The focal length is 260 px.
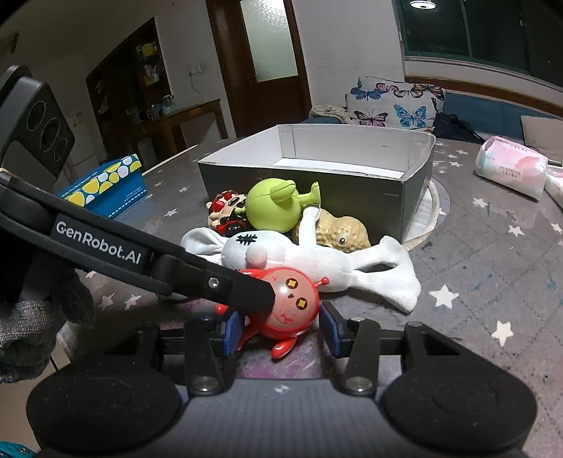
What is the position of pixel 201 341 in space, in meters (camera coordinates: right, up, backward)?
(-0.026, -0.031, -0.078)

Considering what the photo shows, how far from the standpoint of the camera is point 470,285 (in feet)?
0.57

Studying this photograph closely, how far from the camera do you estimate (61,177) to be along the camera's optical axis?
3077mm

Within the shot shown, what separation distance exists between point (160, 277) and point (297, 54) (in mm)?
2268

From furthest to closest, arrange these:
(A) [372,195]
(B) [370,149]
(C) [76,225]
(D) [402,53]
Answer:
1. (D) [402,53]
2. (B) [370,149]
3. (A) [372,195]
4. (C) [76,225]

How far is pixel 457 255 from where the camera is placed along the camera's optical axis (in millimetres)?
204

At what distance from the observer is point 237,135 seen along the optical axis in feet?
8.19

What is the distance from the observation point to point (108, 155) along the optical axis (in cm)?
361.6

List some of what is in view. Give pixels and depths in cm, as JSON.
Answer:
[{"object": "blue dotted box", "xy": [106, 185], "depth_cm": 40.5}]

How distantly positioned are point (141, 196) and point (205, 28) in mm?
2491

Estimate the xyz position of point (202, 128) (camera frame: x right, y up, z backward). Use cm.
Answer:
(-87.8, 128.5, -260.1)

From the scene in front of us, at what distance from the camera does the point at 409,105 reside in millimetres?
1307

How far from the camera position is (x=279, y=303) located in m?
0.14

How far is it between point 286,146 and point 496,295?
16.30 inches

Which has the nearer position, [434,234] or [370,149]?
[434,234]

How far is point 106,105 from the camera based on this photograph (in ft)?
10.51

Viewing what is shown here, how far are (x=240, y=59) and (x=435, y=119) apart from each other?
1939 millimetres

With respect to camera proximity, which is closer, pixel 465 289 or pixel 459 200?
pixel 465 289
